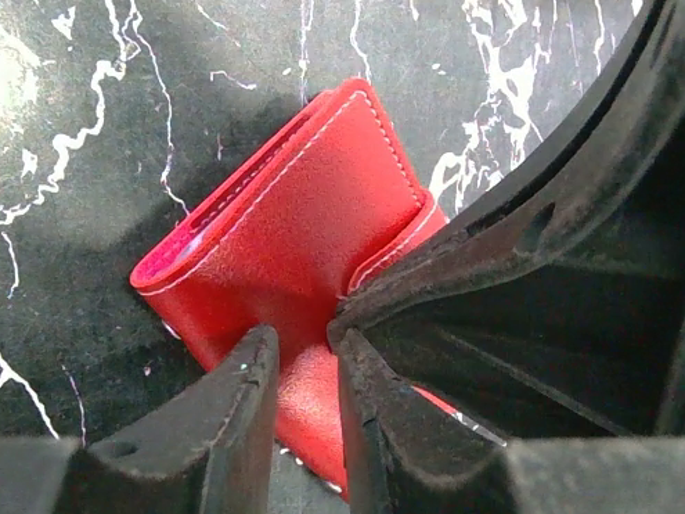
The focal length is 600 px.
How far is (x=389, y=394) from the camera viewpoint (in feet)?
0.325

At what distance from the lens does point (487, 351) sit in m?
0.122

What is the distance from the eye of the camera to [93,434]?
5.26 inches

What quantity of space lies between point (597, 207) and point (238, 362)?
0.069m

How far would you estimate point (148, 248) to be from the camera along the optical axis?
5.42 inches

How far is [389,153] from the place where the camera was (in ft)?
0.533

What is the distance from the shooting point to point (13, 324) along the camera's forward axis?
0.393 ft

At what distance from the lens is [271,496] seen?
17.1 centimetres

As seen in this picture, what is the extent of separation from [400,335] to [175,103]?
0.075 metres

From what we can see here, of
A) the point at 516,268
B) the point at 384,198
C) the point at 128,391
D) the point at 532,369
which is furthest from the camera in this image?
the point at 384,198

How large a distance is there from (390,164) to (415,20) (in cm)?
5.4

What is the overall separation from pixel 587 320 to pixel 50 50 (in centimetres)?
11.6

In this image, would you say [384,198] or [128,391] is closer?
[128,391]

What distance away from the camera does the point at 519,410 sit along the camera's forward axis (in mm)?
132

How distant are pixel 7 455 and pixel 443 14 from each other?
0.192 metres

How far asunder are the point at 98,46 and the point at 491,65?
0.139m

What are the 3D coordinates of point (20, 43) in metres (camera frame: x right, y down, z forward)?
(-0.064, -0.042, 0.115)

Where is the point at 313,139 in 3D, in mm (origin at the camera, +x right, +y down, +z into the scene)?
(-7, -29, 146)

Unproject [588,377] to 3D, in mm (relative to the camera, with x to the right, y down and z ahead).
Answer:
(45, 22, 112)

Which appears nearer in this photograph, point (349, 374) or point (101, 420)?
point (349, 374)

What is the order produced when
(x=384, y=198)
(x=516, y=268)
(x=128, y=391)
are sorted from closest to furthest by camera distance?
(x=516, y=268) < (x=128, y=391) < (x=384, y=198)

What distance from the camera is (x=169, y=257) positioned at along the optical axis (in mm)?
135

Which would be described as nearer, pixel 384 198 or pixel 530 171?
pixel 530 171
